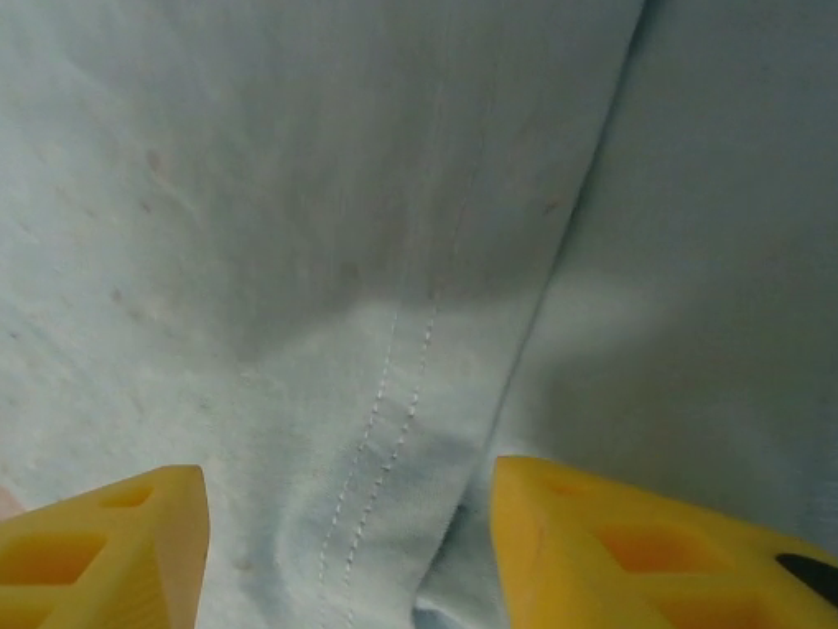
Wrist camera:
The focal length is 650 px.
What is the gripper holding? Nothing is visibly held between its open fingers.
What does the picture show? A close-up of pale blue-green fabric with a stitched edge, seen between two yellow gripper fingers.
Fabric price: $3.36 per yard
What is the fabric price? $3.36 per yard
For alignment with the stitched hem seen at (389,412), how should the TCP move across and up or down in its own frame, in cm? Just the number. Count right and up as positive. (0.7, 0.3)
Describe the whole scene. Pale blue-green fabric fills the view, with a double row of stitching running alongside a folded edge. Small brownish specks dot the cloth, and a soft shadow falls across it. Two yellow gripper fingers reach in from the bottom corners.
